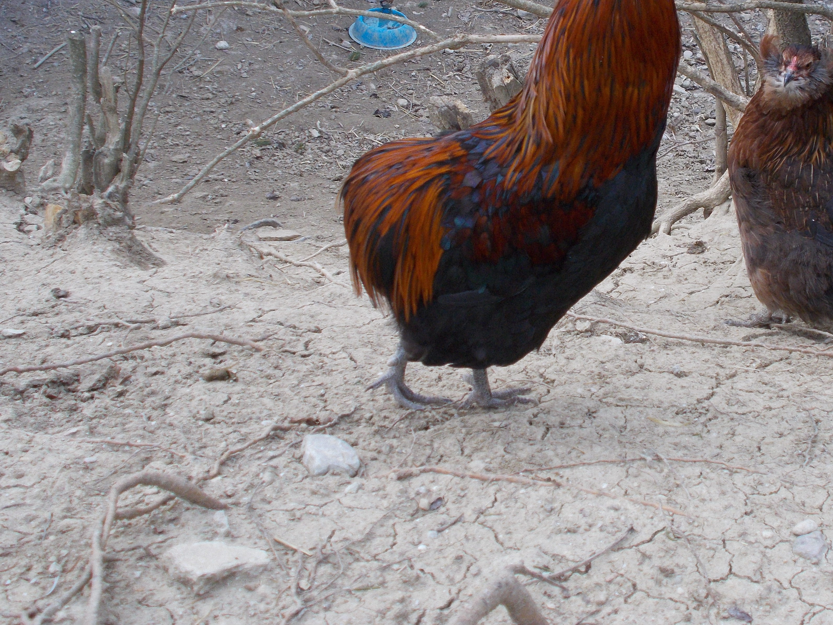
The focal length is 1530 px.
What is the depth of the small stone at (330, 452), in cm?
138.5
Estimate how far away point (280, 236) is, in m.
2.243
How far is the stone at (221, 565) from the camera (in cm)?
118.5
